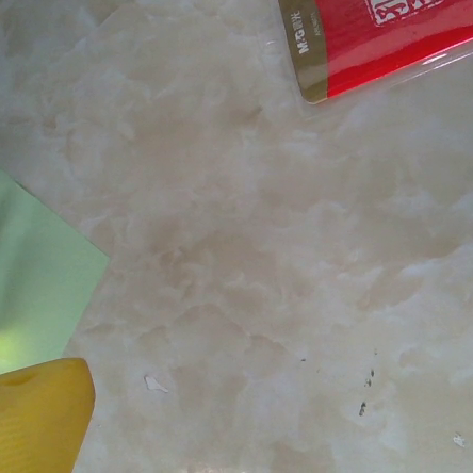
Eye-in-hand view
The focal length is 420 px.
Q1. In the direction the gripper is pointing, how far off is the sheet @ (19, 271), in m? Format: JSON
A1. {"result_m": 0.165}

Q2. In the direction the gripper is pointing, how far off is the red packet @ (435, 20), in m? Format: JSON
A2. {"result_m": 0.139}

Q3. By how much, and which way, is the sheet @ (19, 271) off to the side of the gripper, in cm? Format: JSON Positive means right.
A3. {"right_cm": -18.2}

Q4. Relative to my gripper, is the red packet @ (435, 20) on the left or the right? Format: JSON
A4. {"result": "right"}

